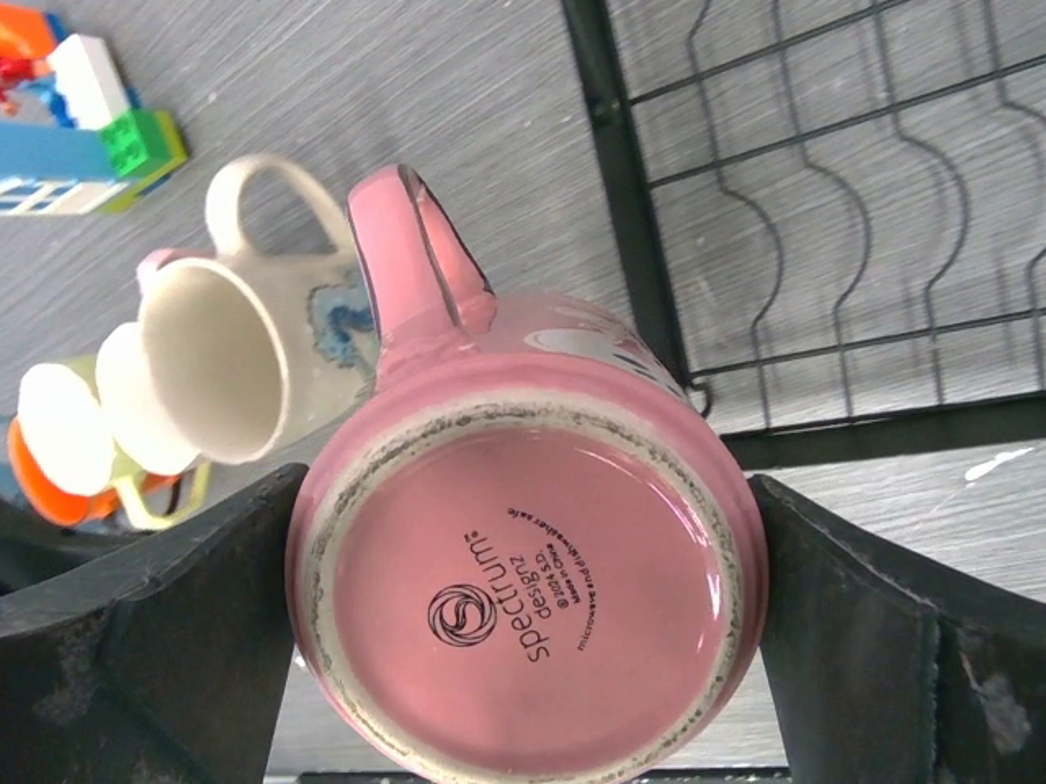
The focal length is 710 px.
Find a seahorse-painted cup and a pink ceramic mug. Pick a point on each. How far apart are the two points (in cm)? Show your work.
Seahorse-painted cup: at (226, 376), depth ≈ 35.2 cm
Pink ceramic mug: at (528, 564), depth ≈ 10.9 cm
Gap in the image plane ≈ 16.0 cm
Depth gap = 35.2 - 10.9 = 24.3 cm
Straight-line distance = √(gap in the image plane² + depth gap²) = √(16.0² + 24.3²) = 29.1 cm
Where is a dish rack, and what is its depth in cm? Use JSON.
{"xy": [919, 178], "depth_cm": 29.4}
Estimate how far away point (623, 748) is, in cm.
11.2
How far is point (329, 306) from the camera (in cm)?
32.1
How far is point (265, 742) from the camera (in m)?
0.112
